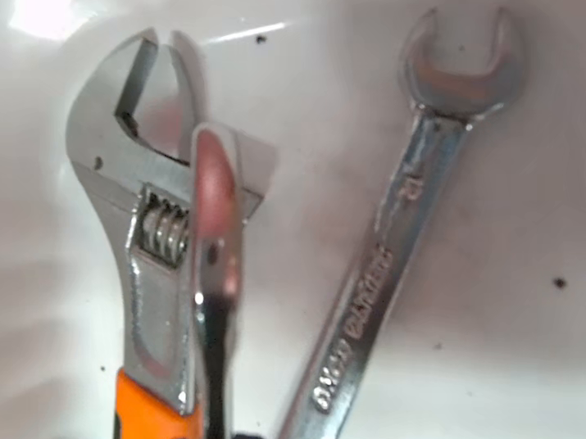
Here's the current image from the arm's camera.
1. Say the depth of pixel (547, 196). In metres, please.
It's 0.130 m away.
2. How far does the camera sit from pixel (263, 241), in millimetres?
About 146 mm.
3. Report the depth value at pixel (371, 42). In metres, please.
Depth: 0.133 m.
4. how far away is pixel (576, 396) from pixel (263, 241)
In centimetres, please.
Around 7.5 cm, point to point.
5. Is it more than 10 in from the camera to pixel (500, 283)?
no
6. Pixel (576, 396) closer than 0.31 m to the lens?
yes
